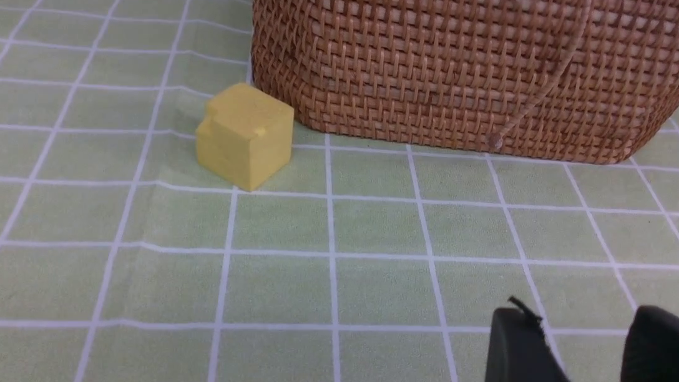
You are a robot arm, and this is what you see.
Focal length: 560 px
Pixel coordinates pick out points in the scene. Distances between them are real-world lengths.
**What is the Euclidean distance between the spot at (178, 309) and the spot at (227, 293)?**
2.1 cm

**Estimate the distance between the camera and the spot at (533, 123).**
31.8 cm

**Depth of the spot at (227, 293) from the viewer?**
24.2 cm

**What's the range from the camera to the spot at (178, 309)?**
23.3 cm

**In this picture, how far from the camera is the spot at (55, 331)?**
22.0 cm

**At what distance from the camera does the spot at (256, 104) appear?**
28.2 cm

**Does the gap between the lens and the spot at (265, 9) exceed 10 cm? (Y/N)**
Y

